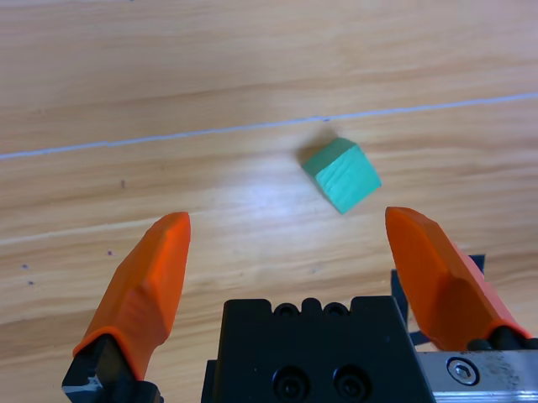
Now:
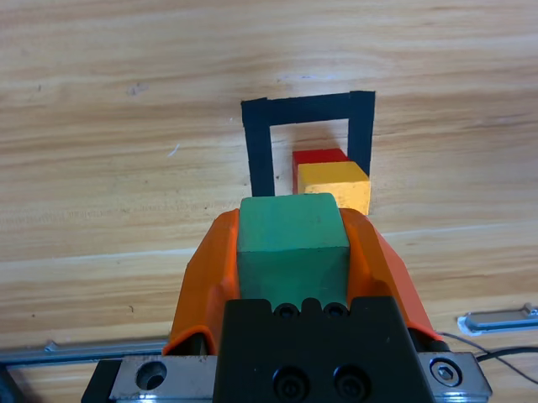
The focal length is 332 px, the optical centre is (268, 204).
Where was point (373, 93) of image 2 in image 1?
[483, 255]
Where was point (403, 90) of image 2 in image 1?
[504, 251]
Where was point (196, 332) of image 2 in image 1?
on the gripper
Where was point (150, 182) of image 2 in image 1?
hidden
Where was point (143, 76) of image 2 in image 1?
[322, 260]
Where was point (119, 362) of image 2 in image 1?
on the gripper
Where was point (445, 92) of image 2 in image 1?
[532, 250]
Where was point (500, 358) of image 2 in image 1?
out of view
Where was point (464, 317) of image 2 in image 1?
out of view
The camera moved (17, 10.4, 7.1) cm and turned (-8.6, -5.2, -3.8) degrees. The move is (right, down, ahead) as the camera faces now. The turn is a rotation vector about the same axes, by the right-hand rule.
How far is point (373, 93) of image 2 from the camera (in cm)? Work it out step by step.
Same point in image 1: (483, 255)
Lens distortion: small
With the camera's turn undone = (483, 255) rotated by (8.6, 5.2, 3.8) degrees = (522, 222)
Disparity in x = 522 - 373 = 149 px
Pixels from centre = 522 - 268 = 254 px
Depth = (focal length * move right - pixels from centre * move ahead) / disparity = (332 * 17 - 254 * 7.1) / 149 = (5644 - 1803.4) / 149 = 3840.6 / 149 = 25.8 cm
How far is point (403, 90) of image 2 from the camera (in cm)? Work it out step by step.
Same point in image 1: (504, 251)
Lens distortion: small
With the camera's turn undone = (504, 251) rotated by (8.6, 5.2, 3.8) degrees = (546, 220)
Disparity in x = 546 - 403 = 143 px
Pixels from centre = 546 - 268 = 278 px
Depth = (focal length * move right - pixels from centre * move ahead) / disparity = (332 * 17 - 278 * 7.1) / 143 = (5644 - 1973.8) / 143 = 3670.2 / 143 = 25.7 cm
